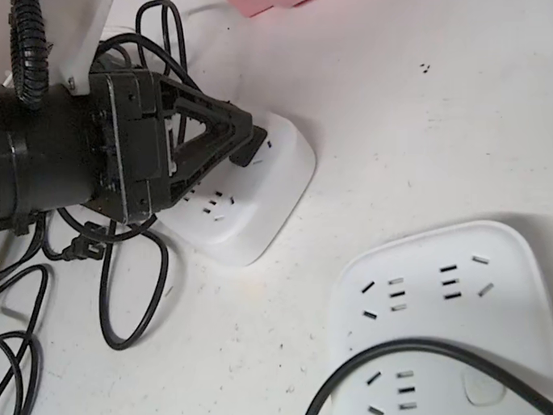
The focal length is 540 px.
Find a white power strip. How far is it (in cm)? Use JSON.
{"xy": [228, 217], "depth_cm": 33.7}
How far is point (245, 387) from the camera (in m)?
0.308
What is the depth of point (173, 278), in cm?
38.0
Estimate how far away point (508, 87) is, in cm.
31.5
